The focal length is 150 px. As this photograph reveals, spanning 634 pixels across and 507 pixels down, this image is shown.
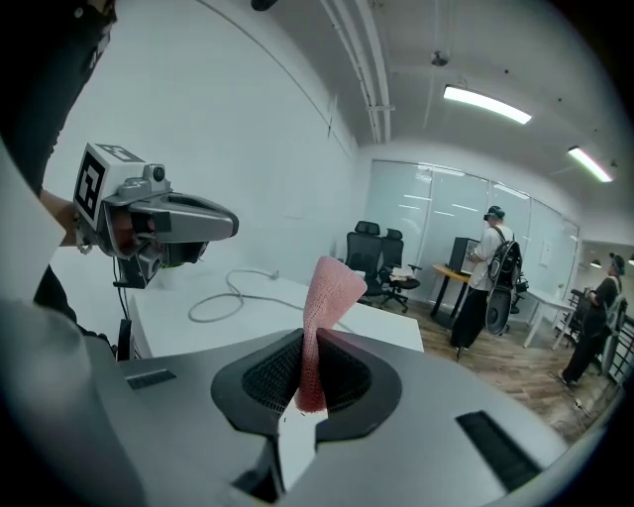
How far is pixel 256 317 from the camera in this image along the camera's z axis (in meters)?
0.420

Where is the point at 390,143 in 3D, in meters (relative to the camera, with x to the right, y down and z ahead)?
(1.360, -2.017, 2.174)

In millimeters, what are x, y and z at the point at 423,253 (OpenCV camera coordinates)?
(1847, -21, 2241)

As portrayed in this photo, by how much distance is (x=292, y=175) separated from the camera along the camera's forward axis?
3.547 ft

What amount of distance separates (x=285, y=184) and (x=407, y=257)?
91.75 inches

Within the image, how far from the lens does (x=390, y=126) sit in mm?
2108

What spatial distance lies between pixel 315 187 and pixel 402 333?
1387 mm

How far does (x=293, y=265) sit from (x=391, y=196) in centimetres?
214.0

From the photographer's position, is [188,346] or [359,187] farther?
[359,187]

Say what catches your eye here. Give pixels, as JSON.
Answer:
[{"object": "pink cloth", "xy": [322, 307]}]

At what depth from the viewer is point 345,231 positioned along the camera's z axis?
8.521 feet

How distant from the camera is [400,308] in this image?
6.775ft

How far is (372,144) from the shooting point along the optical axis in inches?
90.50

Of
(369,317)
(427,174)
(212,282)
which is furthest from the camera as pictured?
(427,174)

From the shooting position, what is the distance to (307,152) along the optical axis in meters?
1.165

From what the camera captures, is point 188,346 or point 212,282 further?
point 212,282

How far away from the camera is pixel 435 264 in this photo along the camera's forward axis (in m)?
2.168

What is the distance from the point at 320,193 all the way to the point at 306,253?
661mm
